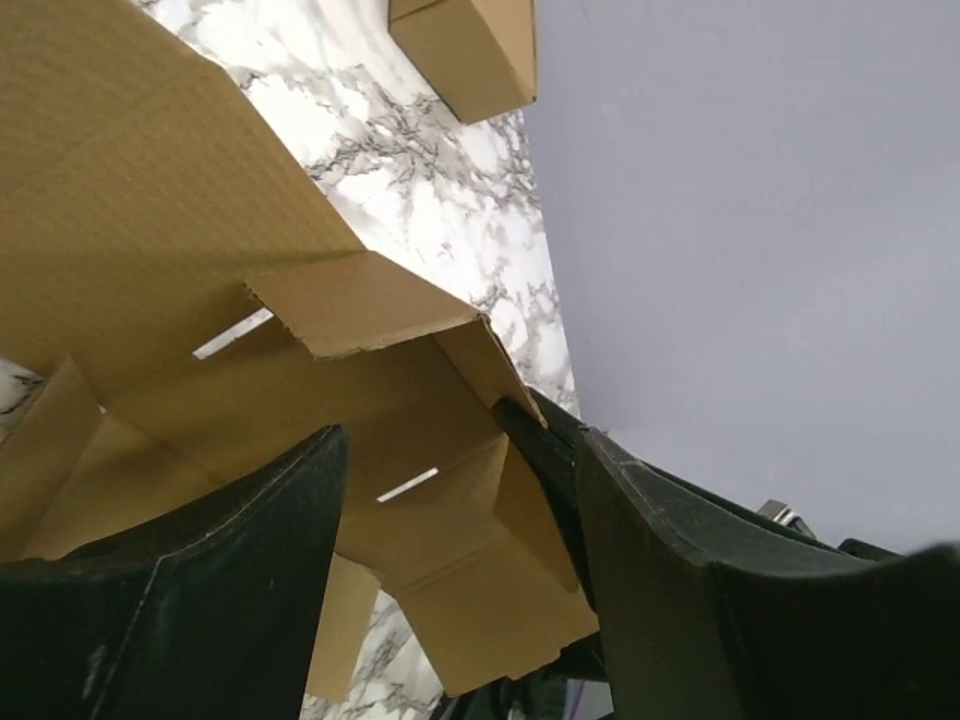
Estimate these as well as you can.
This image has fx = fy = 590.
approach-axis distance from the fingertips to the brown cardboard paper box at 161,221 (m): 0.032
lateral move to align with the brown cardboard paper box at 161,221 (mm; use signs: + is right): -69
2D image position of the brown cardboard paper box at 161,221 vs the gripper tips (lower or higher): higher
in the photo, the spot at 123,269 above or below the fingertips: above
